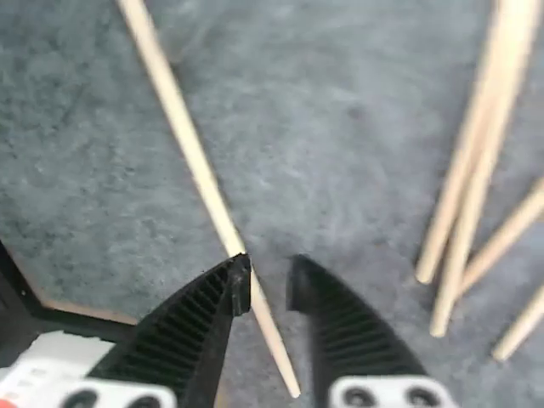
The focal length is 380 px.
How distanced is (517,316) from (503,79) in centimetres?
9.8

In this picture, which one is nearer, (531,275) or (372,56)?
(372,56)

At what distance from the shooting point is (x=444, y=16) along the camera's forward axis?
0.113m

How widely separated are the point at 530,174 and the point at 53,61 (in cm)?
15.9

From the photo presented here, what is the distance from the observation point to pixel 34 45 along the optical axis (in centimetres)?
11.3

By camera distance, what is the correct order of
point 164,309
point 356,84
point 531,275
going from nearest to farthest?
point 164,309
point 356,84
point 531,275

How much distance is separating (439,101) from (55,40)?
118 millimetres

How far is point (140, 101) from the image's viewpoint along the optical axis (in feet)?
0.395

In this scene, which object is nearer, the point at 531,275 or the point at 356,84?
the point at 356,84

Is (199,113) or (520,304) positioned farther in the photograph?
(520,304)

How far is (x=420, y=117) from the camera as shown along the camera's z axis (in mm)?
124

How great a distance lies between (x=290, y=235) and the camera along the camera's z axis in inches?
5.50

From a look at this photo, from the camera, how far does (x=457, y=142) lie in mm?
128

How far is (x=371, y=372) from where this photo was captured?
0.081m

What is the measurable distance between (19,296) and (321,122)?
0.130 metres

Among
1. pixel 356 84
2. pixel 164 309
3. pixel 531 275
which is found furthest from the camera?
pixel 531 275

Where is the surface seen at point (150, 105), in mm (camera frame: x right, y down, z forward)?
(-41, -31, 121)

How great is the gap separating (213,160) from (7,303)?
100 millimetres

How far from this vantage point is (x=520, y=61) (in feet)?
0.379

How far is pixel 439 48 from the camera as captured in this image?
11.6 centimetres

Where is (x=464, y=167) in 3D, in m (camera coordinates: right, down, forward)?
(0.062, -0.013, 0.129)

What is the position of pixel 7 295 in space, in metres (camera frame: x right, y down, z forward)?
(-0.104, 0.034, 0.146)
